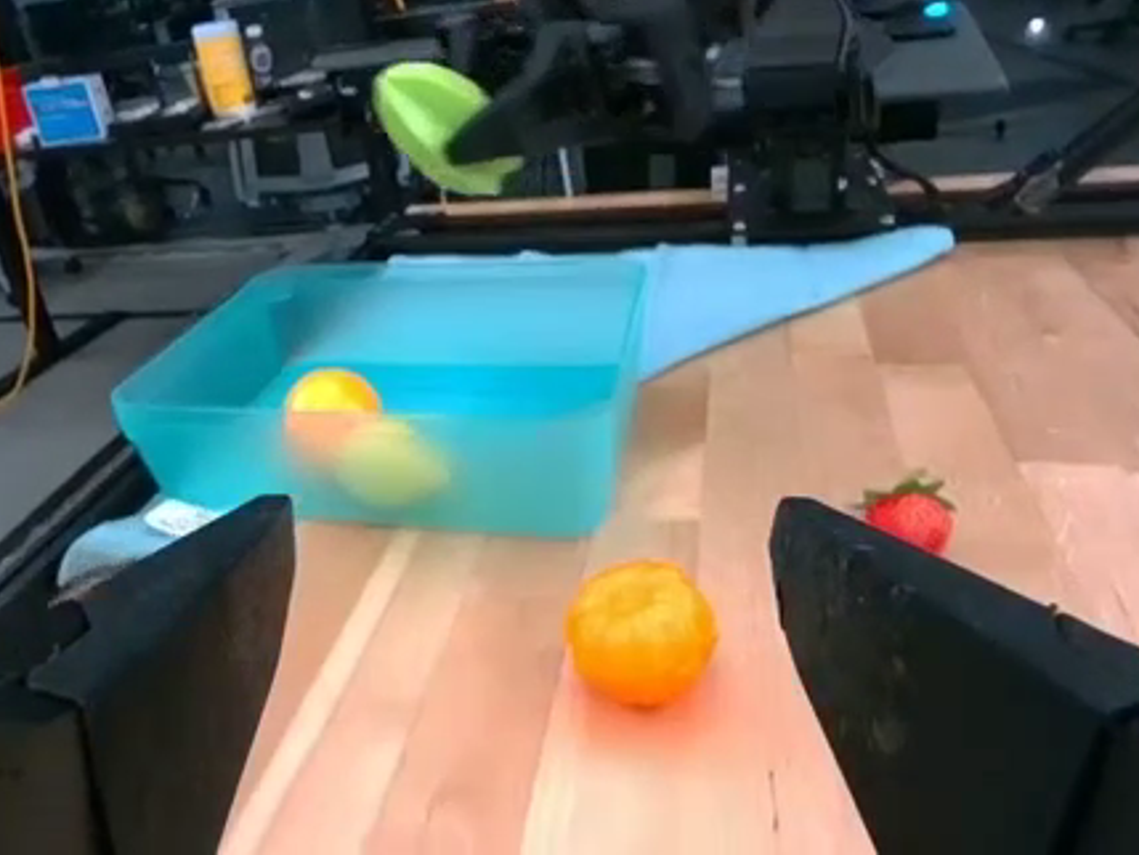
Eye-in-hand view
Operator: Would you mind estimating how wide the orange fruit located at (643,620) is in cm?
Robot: 5.0 cm
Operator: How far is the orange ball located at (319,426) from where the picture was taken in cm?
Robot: 39.0 cm
